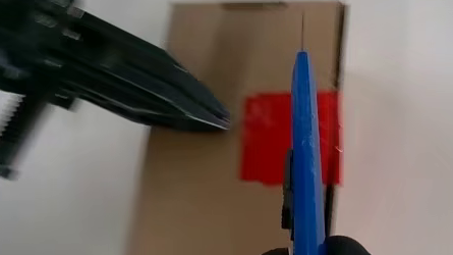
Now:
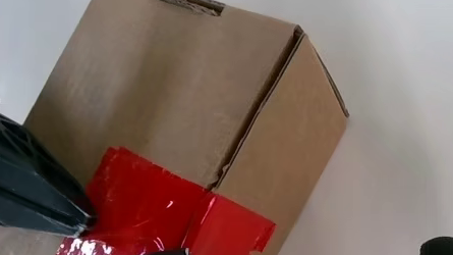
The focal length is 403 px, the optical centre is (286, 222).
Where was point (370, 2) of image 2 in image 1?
[358, 59]
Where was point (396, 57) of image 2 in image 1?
[372, 101]
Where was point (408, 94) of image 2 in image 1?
[377, 128]
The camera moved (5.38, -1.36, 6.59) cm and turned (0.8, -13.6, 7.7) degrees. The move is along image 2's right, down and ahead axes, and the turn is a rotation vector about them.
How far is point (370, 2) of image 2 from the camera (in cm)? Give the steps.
Match in image 1: (358, 59)
Lens distortion: small
Corrected for the turn = (358, 59) rotated by (-0.8, 13.6, -7.7) degrees = (438, 39)
Shift in x = 438 - 370 = 68 px
Pixels from centre = 438 - 286 = 152 px
Depth = (focal length · move right - pixels from centre · move ahead) / shift = (403 · 5.38 - 152 · 6.59) / 68 = (2168.14 - 1001.68) / 68 = 1166.46 / 68 = 17.2 cm
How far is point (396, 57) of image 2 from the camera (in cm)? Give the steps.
Match in image 1: (372, 101)
Lens distortion: small
Corrected for the turn = (372, 101) rotated by (-0.8, 13.6, -7.7) degrees = (460, 80)
Shift in x = 460 - 396 = 64 px
Pixels from centre = 460 - 286 = 174 px
Depth = (focal length · move right - pixels from centre · move ahead) / shift = (403 · 5.38 - 174 · 6.59) / 64 = (2168.14 - 1146.66) / 64 = 1021.48 / 64 = 16.0 cm
